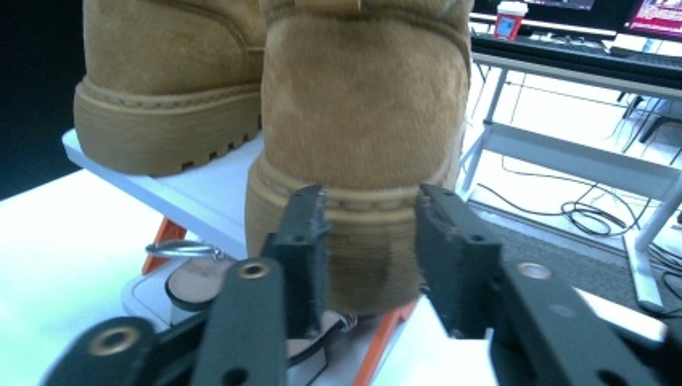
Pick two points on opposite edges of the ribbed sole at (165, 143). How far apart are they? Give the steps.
Actual size: about 4.6 cm
Endpoints: (164, 175), (167, 96)
Size in the image = sqrt((167 - 164)^2 + (175 - 96)^2) = 79 px
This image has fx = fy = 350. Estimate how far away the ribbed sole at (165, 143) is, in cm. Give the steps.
Distance = focal length * actual size / size in the image = 350 * 4.6 / 79 = 20.4 cm
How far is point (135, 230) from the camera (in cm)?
41.3
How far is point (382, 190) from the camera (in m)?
0.126
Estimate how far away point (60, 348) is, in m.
0.288
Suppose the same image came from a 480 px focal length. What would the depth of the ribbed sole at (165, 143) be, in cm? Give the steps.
Distance = focal length * actual size / size in the image = 480 * 4.6 / 79 = 27.9 cm
